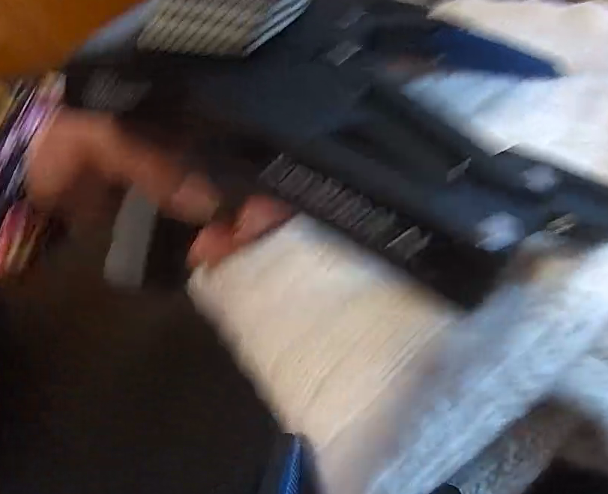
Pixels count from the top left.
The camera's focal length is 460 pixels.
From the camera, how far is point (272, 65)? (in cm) about 10.2 cm
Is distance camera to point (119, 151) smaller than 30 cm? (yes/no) yes
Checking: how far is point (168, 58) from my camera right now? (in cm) about 10.2 cm
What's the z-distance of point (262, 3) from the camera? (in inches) about 3.6 in
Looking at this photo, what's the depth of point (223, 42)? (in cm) about 9.9 cm
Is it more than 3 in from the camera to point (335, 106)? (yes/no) yes
